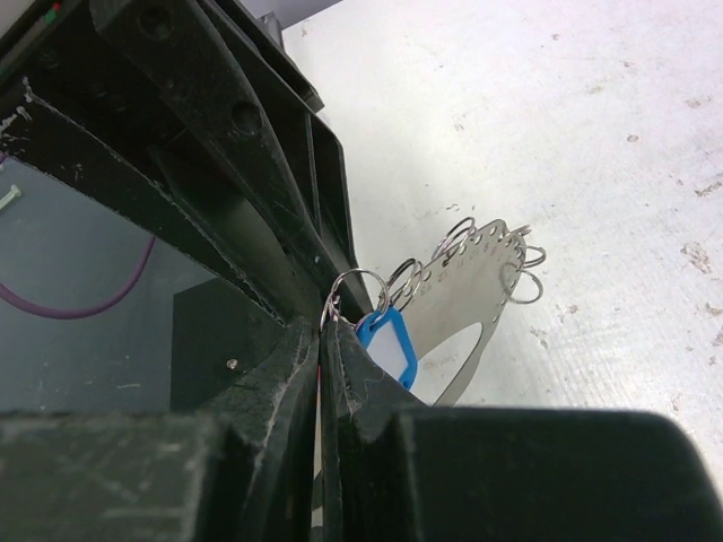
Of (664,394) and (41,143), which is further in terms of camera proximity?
(664,394)

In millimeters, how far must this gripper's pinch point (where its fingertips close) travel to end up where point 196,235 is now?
49

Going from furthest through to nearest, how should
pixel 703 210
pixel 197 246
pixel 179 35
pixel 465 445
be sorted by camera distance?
1. pixel 703 210
2. pixel 197 246
3. pixel 179 35
4. pixel 465 445

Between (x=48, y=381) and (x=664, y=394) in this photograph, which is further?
(x=48, y=381)

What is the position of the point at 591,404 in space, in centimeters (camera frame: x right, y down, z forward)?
(12.4, 7.2, 27.3)

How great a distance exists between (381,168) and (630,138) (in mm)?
184

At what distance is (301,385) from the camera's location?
9.1cm

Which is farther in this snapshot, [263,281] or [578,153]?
[578,153]

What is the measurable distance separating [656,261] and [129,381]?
38.9 centimetres

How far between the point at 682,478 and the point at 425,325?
0.484 ft

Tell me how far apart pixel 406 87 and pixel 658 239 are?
0.260 m

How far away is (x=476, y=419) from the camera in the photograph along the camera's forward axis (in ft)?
0.114

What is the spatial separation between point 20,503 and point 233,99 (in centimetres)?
12.0

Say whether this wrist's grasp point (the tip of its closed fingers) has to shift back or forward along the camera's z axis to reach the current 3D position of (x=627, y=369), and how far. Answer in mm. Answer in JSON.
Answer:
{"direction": "forward", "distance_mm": 127}

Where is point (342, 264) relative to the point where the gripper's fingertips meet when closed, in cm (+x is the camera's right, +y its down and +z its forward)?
(0.7, -2.0, 2.1)

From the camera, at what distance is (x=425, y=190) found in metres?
0.391

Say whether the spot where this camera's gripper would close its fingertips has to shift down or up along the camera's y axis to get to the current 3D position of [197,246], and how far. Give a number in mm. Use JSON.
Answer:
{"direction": "up", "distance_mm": 26}

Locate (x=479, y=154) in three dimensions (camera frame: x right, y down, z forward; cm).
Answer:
(9.2, -9.2, 39.2)

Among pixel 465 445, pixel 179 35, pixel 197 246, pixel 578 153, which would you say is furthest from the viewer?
pixel 578 153

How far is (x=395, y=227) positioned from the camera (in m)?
0.381

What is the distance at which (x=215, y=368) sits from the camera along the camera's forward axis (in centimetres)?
36.5

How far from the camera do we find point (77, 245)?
0.514m

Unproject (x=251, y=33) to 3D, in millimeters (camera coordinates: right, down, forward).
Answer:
(-37, -80, 163)

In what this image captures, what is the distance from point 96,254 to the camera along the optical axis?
493 millimetres

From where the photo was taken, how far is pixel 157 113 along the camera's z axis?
0.145 meters

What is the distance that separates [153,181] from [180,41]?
0.043m

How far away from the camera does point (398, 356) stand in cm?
16.3
